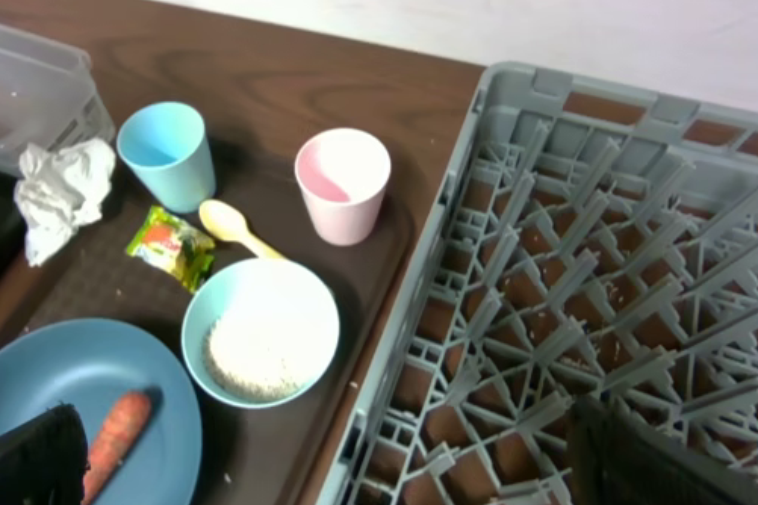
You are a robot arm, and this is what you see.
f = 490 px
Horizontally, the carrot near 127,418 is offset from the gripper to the left.
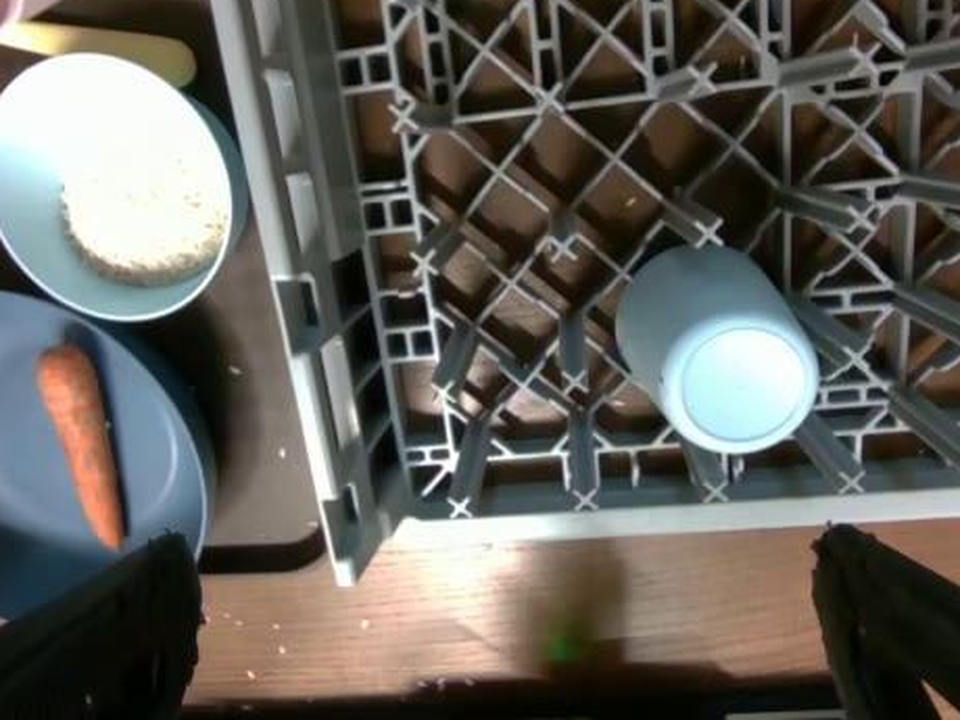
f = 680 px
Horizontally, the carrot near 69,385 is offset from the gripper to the left.
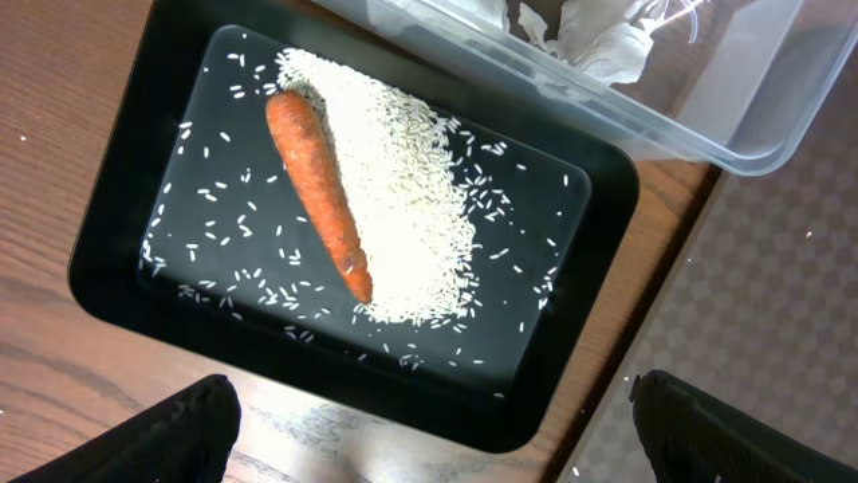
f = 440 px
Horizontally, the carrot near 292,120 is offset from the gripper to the left.
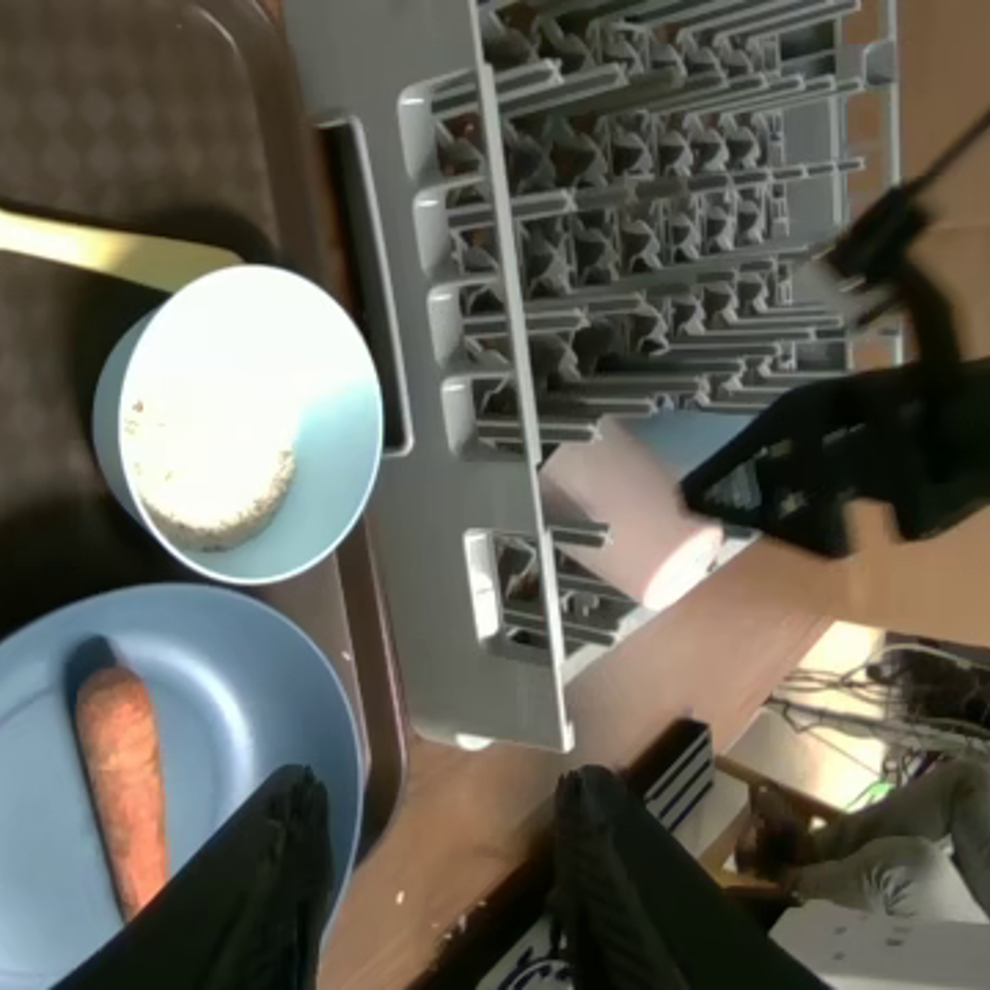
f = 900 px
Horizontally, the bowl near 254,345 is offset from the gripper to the left.
